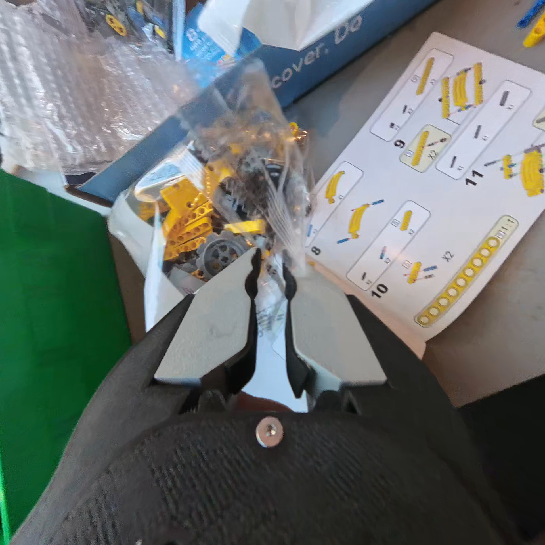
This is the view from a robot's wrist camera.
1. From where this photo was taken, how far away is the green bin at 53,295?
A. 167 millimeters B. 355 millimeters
A. 167 millimeters
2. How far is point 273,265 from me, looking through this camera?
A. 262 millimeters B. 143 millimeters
B. 143 millimeters
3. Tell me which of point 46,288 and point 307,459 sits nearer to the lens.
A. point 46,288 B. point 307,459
B. point 307,459
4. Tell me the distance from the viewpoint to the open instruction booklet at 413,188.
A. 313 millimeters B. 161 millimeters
B. 161 millimeters
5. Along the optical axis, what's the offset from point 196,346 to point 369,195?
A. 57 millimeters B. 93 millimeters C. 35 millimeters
B. 93 millimeters
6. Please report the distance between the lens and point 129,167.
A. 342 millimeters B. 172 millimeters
B. 172 millimeters
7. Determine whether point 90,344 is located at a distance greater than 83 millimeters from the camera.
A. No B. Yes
B. Yes
